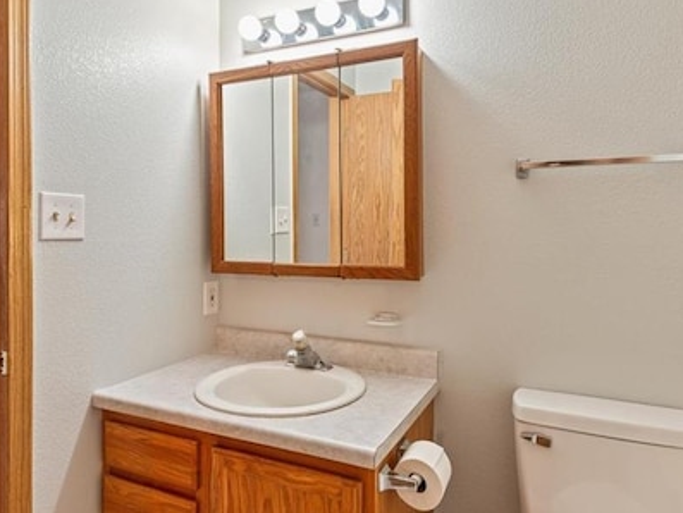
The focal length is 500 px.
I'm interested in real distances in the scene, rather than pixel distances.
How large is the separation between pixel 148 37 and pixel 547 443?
1.69 meters

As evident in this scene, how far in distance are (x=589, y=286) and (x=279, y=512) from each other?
101 cm

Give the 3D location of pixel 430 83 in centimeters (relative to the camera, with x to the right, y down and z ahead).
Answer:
(28, -55, 159)

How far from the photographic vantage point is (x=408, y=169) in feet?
5.04

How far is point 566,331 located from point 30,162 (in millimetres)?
1504

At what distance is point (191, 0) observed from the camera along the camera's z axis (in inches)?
70.2

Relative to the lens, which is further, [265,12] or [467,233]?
[265,12]

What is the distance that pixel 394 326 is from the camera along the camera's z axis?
166cm

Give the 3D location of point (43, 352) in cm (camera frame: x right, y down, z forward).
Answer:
(-78, 25, 131)

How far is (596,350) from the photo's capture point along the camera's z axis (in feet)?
4.64

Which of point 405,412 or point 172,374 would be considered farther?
point 172,374

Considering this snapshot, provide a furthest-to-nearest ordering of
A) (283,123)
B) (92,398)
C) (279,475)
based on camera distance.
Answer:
(283,123) > (92,398) > (279,475)

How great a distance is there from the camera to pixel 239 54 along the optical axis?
189 centimetres

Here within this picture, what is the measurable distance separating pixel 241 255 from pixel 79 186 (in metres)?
0.59

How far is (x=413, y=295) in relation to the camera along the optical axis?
5.36 ft

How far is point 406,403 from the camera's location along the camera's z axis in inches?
54.5

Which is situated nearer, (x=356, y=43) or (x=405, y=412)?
(x=405, y=412)

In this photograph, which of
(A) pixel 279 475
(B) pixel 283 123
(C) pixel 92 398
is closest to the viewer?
(A) pixel 279 475

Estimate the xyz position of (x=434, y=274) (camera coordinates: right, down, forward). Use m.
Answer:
(0.29, 0.06, 1.60)

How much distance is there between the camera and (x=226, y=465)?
1266 mm

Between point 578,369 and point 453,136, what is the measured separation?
2.53ft

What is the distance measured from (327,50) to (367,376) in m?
1.10

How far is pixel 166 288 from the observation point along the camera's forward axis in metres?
1.70
